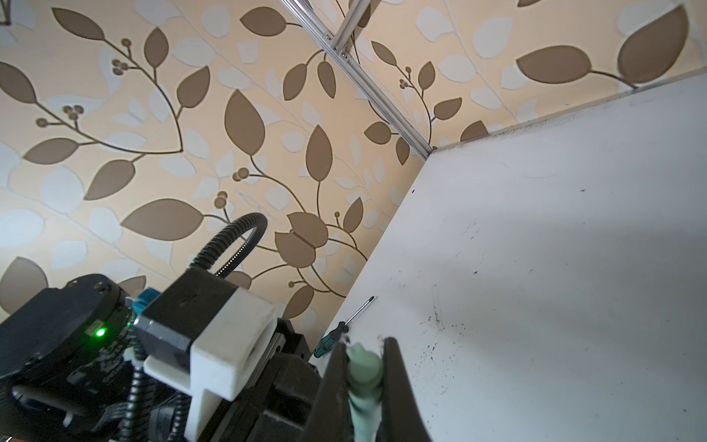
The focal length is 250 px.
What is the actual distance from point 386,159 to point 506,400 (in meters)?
0.675

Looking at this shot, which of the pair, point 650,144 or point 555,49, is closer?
point 650,144

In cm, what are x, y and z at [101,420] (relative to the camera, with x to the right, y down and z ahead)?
(-15.5, 11.4, 14.7)

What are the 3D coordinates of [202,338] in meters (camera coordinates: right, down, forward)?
(-0.062, 0.045, 0.096)

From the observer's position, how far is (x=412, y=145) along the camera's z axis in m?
0.866

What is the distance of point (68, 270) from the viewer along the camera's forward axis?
1.721 ft

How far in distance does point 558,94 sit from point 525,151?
0.393 ft

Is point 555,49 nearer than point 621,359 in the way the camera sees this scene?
No

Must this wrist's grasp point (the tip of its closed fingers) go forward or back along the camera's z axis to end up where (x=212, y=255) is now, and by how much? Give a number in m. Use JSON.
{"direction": "forward", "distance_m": 0.036}

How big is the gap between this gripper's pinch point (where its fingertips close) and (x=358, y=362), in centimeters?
1.7

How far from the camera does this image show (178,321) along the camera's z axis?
98mm

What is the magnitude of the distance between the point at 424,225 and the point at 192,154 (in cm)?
59.7

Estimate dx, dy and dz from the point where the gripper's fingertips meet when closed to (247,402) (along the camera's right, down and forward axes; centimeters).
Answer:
(-6.6, 5.2, 4.9)

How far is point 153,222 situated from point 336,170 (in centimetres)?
47.4

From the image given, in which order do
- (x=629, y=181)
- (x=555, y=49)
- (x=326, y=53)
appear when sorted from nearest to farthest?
(x=629, y=181)
(x=555, y=49)
(x=326, y=53)

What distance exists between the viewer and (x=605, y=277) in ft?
0.928

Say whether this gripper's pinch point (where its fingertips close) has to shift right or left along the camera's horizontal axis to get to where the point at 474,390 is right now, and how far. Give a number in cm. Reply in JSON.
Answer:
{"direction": "right", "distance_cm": 14.6}

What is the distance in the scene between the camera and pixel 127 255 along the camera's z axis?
1.850ft

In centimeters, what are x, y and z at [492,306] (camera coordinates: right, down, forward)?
(19.1, 12.6, 36.4)

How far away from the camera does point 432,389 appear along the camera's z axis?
0.362 m

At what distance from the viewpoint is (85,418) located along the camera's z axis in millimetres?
143

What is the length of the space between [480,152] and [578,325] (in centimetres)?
42.8

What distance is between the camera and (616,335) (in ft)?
0.818

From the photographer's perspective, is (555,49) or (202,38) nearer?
(555,49)

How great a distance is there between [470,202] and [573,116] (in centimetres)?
22.5

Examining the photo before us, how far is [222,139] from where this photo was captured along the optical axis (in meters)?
0.635

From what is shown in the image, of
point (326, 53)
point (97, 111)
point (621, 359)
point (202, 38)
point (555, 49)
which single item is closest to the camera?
point (621, 359)
